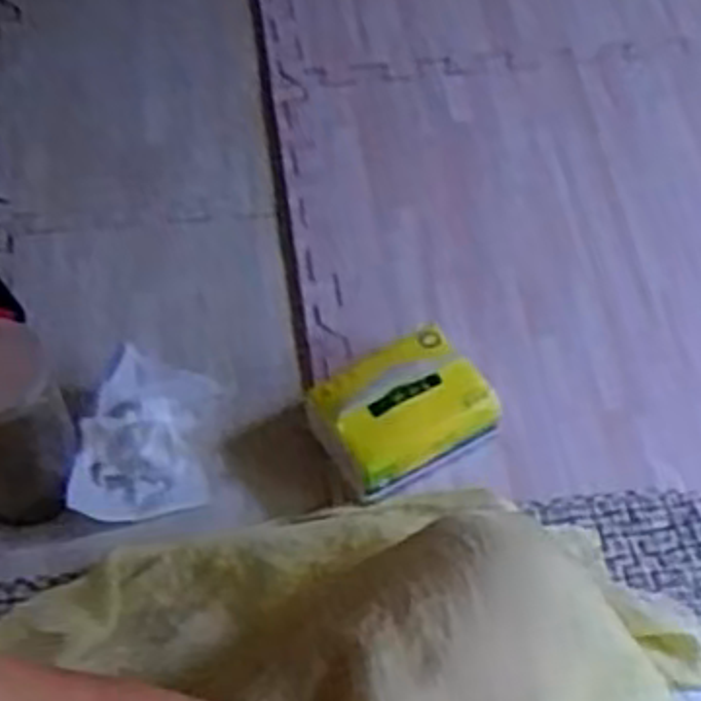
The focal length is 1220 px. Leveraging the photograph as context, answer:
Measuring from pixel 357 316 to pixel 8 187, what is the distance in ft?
1.12

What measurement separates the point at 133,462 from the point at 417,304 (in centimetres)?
26.1

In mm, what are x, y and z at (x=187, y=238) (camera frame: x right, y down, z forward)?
(-141, -95, 1085)

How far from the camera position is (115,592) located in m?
0.84

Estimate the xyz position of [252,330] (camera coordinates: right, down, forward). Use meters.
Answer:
(-0.081, -0.015, 1.018)

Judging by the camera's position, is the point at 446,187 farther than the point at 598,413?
Yes

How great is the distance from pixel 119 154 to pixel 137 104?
5.9cm

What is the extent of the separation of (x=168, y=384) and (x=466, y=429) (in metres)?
0.24

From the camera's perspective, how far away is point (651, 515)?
0.88 metres

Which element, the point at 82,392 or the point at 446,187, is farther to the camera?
the point at 446,187

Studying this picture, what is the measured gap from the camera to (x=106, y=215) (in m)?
1.09

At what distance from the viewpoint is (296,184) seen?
110.5cm

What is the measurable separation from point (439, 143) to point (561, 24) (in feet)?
0.70

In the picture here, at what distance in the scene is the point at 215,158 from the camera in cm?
114.2

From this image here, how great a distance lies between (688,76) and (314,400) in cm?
54.1

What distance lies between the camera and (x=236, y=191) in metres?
1.12

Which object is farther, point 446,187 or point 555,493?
point 446,187

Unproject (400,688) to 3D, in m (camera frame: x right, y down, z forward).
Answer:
(0.024, 0.162, 0.570)

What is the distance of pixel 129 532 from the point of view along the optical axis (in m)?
0.89

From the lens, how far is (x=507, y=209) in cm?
106.4

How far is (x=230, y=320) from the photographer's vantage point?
102.5cm
